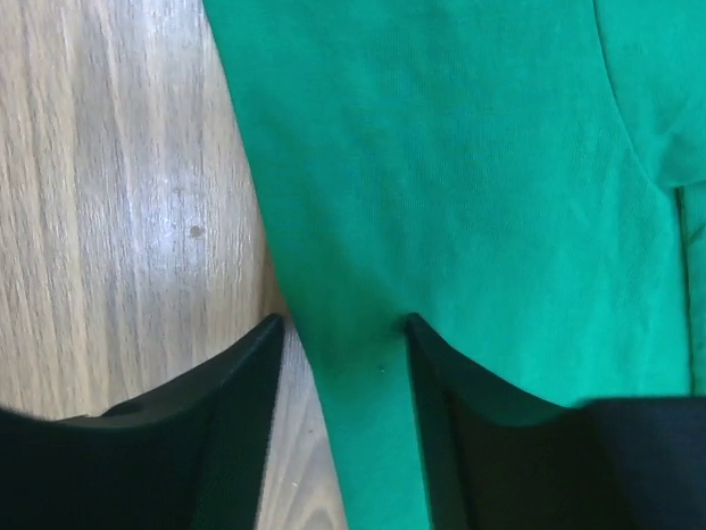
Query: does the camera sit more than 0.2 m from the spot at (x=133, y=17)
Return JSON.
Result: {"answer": false}
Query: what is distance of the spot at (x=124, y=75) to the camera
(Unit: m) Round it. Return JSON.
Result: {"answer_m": 0.12}
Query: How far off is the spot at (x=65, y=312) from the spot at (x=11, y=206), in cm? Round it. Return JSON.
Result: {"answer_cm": 4}
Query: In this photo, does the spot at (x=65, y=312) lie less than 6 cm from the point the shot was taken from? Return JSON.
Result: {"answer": false}
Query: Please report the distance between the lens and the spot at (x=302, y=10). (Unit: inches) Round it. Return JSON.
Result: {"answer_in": 5}
